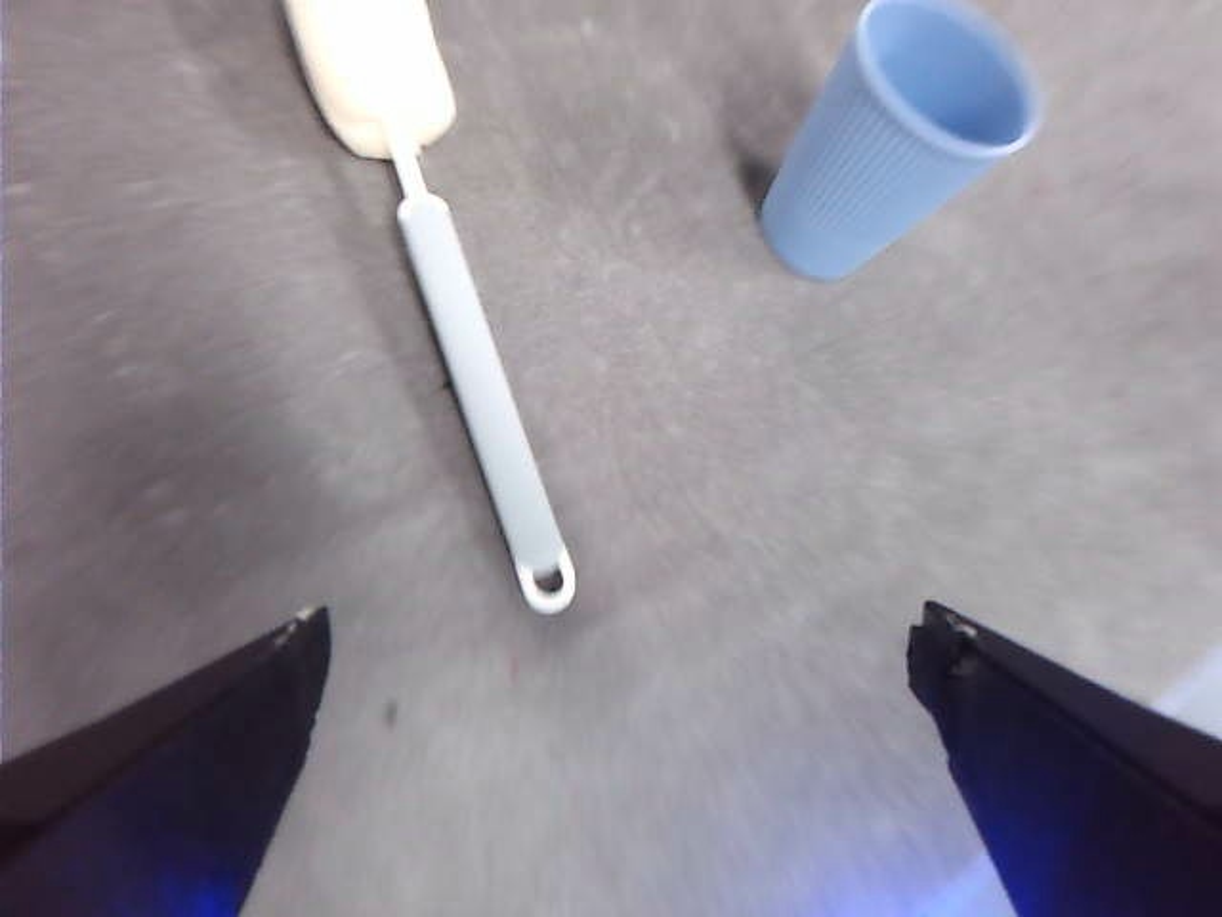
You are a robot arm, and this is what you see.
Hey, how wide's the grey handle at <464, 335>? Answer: ~18 millimeters.
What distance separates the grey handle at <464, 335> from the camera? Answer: ~324 millimeters.
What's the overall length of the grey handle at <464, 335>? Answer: ~167 millimeters.
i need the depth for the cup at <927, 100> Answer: ~391 millimeters.
